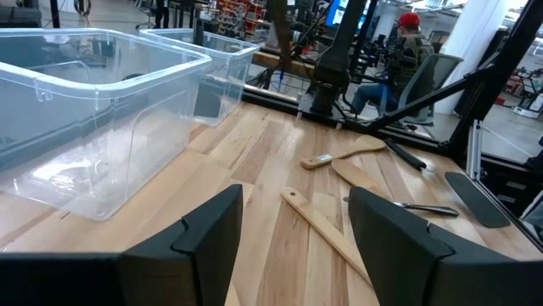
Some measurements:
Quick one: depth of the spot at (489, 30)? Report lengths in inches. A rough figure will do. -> 137 in
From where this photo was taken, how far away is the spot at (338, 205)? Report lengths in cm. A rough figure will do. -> 44 cm
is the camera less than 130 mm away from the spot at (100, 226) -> no
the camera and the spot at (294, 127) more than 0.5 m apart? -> yes
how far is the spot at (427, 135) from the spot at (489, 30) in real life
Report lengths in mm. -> 3778 mm
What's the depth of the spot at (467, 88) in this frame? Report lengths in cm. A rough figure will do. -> 78 cm
